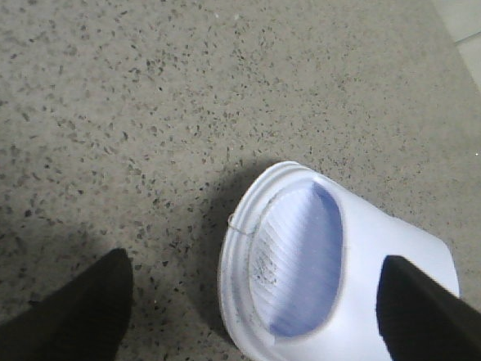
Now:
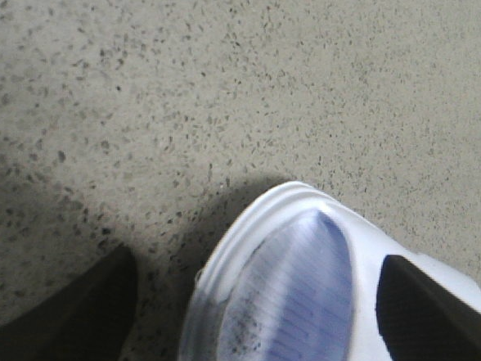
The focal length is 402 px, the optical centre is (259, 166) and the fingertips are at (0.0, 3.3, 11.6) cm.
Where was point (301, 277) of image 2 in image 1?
[303, 234]
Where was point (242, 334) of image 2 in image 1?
[263, 267]
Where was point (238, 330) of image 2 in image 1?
[260, 263]
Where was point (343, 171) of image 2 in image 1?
[330, 160]
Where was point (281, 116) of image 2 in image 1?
[278, 114]
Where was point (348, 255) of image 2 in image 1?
[340, 222]
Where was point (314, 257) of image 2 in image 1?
[311, 223]
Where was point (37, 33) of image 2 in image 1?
[105, 48]
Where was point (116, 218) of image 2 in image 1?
[164, 184]
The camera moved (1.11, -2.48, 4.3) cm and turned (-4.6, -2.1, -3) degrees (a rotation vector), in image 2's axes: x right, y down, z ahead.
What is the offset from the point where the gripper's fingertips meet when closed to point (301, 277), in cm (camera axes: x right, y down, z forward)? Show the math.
Match in image 1: (303, 234)
Lens distortion: small
With the camera's turn undone = (303, 234) rotated by (4.6, 2.1, 3) degrees = (315, 204)
Disparity in y = 204 − 277 = -73 px
Pixels from centre = 204 − 166 = 38 px
Depth = (focal length × move down − pixels from centre × move ahead) / disparity = (402 × (-2.48) − 38 × 4.3) / (-73) = (-996.96 − 163.4) / (-73) = -1160.36 / (-73) = 15.9 cm
Right of the camera = (x − centre x) × depth / focal length = (301 − 259) × 15.9 / 402 = 1.7 cm
Down from the camera = (y − centre y) × depth / focal length = (277 − 166) × 15.9 / 402 = 4.4 cm
Offset = (right, down, depth) − fingertips = (1.7, 4.4, 15.9) − (0.0, 3.3, 11.6) = (1.7, 1.1, 4.3) cm
Between the fingers? no
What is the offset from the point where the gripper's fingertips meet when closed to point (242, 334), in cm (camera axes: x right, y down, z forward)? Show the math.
Match in image 1: (263, 267)
Lens distortion: small
With the camera's turn undone = (263, 267) rotated by (4.6, 2.1, 3) degrees = (273, 234)
Disparity in y = 234 − 334 = -100 px
Pixels from centre = 234 − 166 = 68 px
Depth = (focal length × move down − pixels from centre × move ahead) / disparity = (402 × (-2.48) − 68 × 4.3) / (-100) = (-996.96 − 292.4) / (-100) = -1289.36 / (-100) = 12.9 cm
Right of the camera = (x − centre x) × depth / focal length = (242 − 259) × 12.9 / 402 = -0.5 cm
Down from the camera = (y − centre y) × depth / focal length = (334 − 166) × 12.9 / 402 = 5.4 cm
Offset = (right, down, depth) − fingertips = (-0.5, 5.4, 12.9) − (0.0, 3.3, 11.6) = (-0.5, 2.1, 1.3) cm
Between the fingers? no
